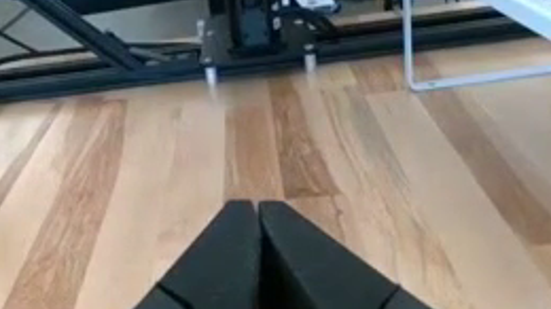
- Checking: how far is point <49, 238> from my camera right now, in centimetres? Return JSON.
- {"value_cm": 47.6}
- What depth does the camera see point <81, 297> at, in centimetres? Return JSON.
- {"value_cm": 40.8}
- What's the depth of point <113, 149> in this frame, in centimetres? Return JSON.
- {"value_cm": 60.5}
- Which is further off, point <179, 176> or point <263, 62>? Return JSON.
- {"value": "point <263, 62>"}
